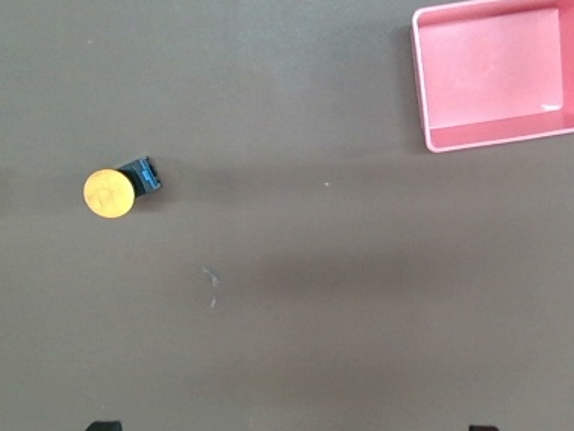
the depth at the spot at pixel 79,195 (cm)? Digits only.

55.5

If I'm looking through this camera, how far away is the spot at pixel 386,85 (cm)? Digits only.

51.3

How much larger is the depth of the spot at pixel 188,365 than that of the spot at pixel 164,15 (cm)? Digits only.

7.8

Say the depth of the spot at pixel 400,288. Use cm. Digits only.

55.7

